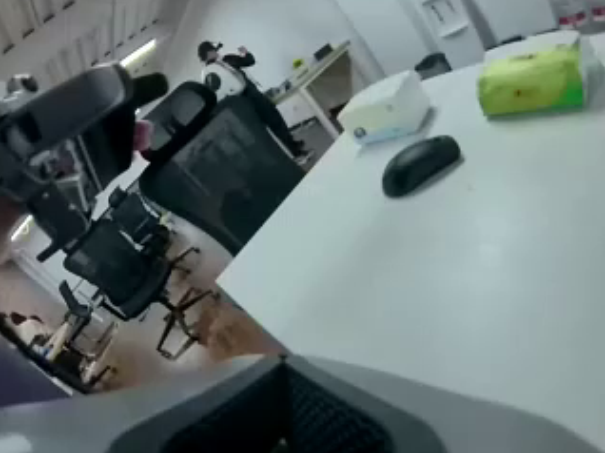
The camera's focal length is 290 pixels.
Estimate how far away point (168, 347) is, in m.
2.220
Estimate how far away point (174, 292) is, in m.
3.088
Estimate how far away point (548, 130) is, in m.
0.254
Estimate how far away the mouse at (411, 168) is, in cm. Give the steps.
Real size ≈ 10.8 cm
Edges: (383, 185), (456, 142)
Size in the image = √((456 - 383)² + (185 - 142)²) = 85 px
Depth = focal length · real size / size in the image = 290 · 10.8 / 85 = 36.8 cm
